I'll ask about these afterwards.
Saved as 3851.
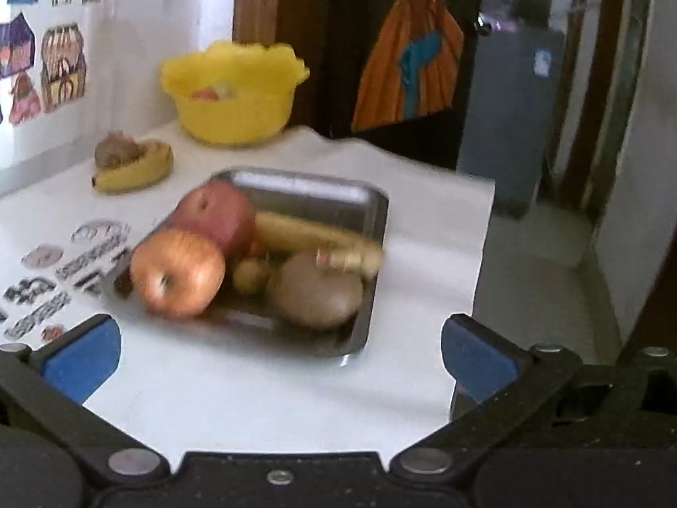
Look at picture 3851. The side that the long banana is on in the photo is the left.
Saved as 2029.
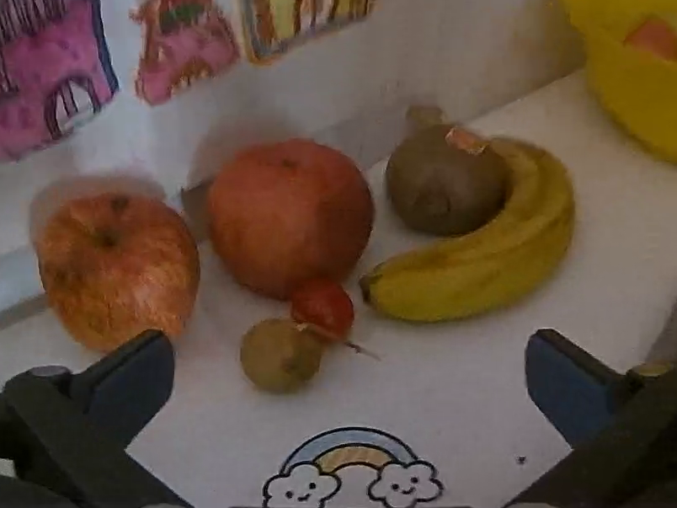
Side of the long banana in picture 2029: right.
